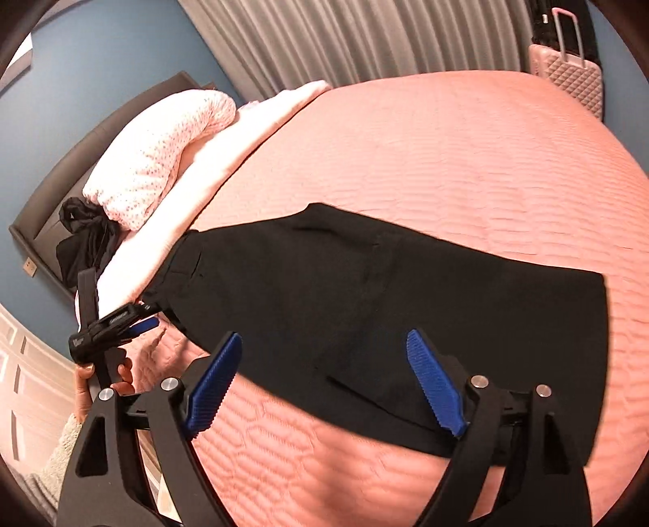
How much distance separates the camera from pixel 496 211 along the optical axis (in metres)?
0.259

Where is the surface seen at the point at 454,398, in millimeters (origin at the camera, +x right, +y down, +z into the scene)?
(43, 44, 64)

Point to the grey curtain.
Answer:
[365, 36]

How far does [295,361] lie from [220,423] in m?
0.119

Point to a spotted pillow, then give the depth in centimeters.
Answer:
(162, 154), 70.7 centimeters

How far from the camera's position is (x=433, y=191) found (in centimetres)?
32.3

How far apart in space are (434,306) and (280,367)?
17.3cm

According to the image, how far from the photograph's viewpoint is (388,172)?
392 mm

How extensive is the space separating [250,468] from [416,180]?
1.434ft

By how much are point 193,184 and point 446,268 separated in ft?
2.381

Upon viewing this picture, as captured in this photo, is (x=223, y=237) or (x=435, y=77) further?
(x=435, y=77)

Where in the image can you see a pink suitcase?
(568, 77)

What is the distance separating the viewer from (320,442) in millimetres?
187

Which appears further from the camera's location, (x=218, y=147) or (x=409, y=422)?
(x=218, y=147)

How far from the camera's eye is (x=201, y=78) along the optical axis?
144.1 cm

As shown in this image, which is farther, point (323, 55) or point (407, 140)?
point (323, 55)

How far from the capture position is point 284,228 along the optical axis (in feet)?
1.278

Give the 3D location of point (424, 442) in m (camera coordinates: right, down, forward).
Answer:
(0.086, 0.151, 0.155)

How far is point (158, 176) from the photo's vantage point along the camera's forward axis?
710mm

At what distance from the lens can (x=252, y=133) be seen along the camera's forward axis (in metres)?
0.769
